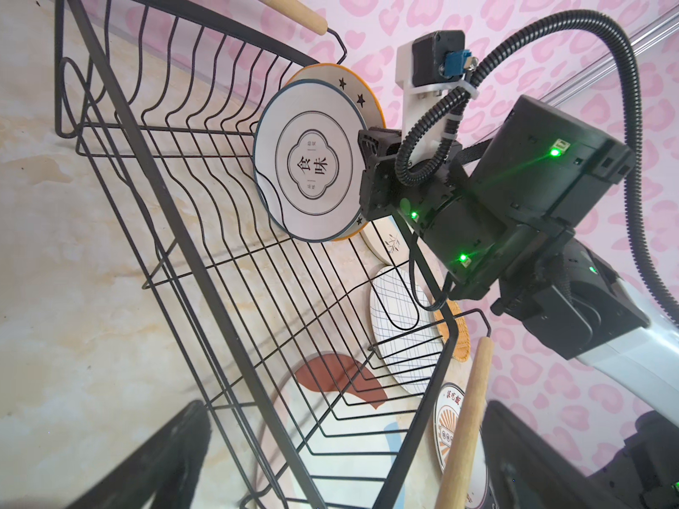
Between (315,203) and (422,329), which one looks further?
(422,329)

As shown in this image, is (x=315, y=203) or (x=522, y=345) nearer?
(x=315, y=203)

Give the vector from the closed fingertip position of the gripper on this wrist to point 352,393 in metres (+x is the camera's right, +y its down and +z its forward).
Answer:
(0.018, 0.143, 0.331)

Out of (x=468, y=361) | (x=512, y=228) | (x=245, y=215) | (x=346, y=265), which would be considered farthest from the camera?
(x=468, y=361)

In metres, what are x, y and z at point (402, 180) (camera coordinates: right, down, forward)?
(0.052, -0.057, 0.235)

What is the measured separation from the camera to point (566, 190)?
0.17m

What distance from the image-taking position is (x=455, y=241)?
0.705ft

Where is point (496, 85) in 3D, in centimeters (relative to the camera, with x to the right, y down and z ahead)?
(37.4, -37.6, 67.5)

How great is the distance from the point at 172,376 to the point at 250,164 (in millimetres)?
307

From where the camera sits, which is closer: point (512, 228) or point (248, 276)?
point (512, 228)

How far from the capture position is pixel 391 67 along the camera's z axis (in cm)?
56.8

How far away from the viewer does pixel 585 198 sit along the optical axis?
0.558 ft

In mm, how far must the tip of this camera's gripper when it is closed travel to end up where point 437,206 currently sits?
176

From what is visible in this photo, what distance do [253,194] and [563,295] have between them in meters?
0.40

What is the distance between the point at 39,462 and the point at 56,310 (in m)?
0.10

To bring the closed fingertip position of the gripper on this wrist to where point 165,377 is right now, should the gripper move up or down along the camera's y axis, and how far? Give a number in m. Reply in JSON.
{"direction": "down", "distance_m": 0.059}

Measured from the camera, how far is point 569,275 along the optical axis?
0.638ft

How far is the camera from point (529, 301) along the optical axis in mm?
195

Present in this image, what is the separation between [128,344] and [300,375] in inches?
7.68

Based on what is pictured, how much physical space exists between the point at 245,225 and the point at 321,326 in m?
0.18

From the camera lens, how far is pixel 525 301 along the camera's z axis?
19.7 cm

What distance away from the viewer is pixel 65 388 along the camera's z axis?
0.23 meters

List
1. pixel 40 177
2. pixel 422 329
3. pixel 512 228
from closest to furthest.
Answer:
pixel 512 228 < pixel 40 177 < pixel 422 329

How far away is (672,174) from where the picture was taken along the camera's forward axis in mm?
602

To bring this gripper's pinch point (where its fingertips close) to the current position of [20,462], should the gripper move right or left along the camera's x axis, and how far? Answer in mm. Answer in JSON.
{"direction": "left", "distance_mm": 220}

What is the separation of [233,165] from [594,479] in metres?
0.61

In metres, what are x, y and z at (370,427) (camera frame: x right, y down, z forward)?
(0.047, 0.245, 0.428)
